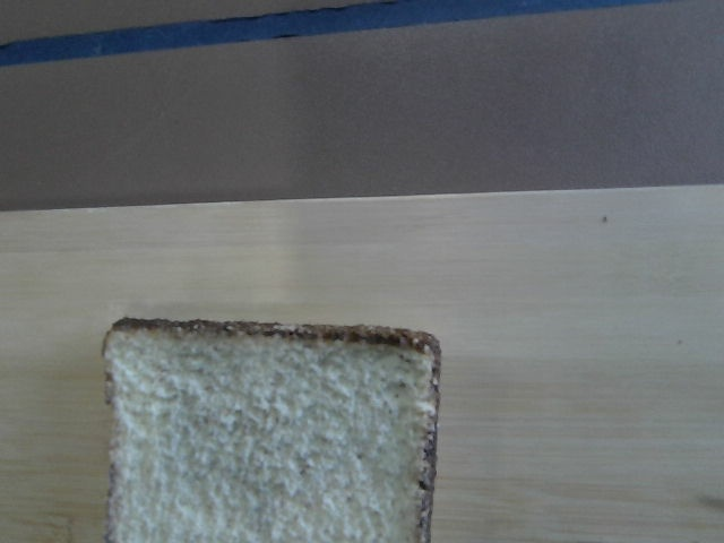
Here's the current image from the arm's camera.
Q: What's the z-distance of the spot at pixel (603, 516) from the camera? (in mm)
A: 164 millimeters
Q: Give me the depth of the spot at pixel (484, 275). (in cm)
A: 17.3 centimeters
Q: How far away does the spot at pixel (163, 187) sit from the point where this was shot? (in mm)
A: 202 millimeters
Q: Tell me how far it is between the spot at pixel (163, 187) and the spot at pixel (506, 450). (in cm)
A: 15.6 centimeters
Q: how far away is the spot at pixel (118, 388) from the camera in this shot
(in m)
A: 0.176 meters
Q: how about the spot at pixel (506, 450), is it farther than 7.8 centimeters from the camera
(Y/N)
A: Y
